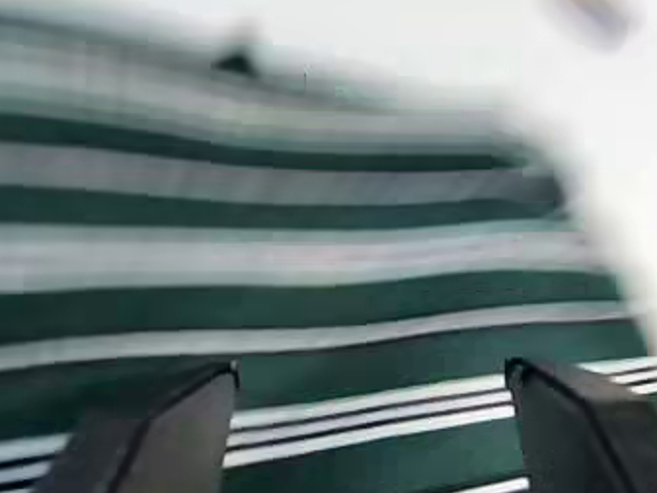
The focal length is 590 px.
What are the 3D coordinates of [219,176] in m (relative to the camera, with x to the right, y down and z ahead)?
(-0.031, -0.020, 0.180)

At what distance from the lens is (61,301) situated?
0.481 ft

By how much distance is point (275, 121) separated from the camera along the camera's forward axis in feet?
0.648

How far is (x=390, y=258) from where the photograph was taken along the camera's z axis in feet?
0.615

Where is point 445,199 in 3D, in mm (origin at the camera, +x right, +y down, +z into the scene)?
(41, -16, 208)

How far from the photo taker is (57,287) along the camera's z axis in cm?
14.8

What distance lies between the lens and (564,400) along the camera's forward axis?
7.3 centimetres

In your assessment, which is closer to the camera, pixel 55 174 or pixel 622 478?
pixel 622 478

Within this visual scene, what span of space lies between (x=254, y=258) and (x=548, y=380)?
10.5cm

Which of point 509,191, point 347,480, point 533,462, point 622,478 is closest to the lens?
point 622,478

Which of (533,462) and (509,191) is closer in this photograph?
(533,462)

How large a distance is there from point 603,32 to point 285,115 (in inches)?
7.91

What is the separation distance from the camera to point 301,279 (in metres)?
0.172

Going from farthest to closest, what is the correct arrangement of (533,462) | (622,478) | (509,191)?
(509,191) → (533,462) → (622,478)

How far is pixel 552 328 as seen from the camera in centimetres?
19.9

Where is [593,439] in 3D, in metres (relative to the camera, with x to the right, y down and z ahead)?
(0.031, 0.022, 0.064)

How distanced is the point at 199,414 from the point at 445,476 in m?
0.093

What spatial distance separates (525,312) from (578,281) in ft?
0.110

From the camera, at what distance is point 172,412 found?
78 millimetres

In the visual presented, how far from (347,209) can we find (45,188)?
0.083 metres

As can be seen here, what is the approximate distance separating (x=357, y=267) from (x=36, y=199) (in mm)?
86

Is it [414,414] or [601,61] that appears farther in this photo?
[601,61]

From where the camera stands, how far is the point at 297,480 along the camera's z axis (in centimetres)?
14.1
